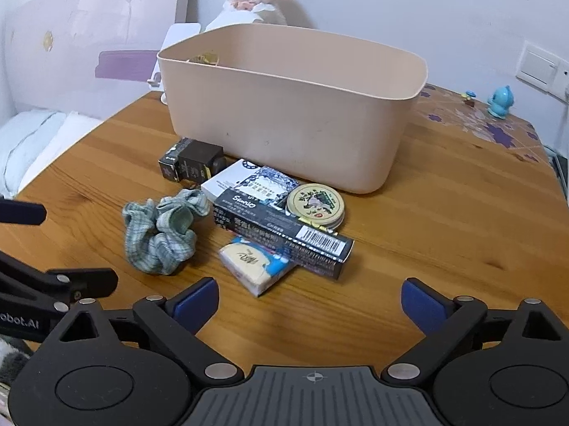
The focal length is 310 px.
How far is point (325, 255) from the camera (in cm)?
21.4
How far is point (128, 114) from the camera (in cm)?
42.6
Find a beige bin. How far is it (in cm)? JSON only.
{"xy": [315, 105], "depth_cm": 25.2}
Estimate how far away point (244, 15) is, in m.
0.473
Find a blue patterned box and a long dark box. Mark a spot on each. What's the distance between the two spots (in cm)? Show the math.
Blue patterned box: at (269, 185), depth ~ 29.3 cm
Long dark box: at (317, 251), depth ~ 21.6 cm
Offset across the image ~ 6.9 cm
Depth offset = 29.3 - 21.6 = 7.7 cm
Straight-line distance = sqrt(offset across the image**2 + depth offset**2) = sqrt(6.9**2 + 7.7**2) = 10.3 cm
